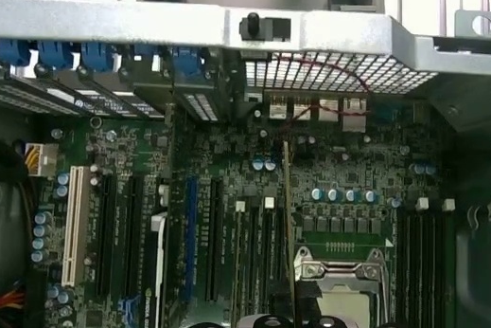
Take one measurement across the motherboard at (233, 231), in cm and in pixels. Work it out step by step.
Actual size: about 31.1 cm
Opposite edges: (32, 250), (446, 211)
Size in pixels = sqrt((446 - 32)^2 + (250 - 211)^2) = 416 px
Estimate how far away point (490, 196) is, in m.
0.254
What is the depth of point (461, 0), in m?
0.329
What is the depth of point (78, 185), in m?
0.271
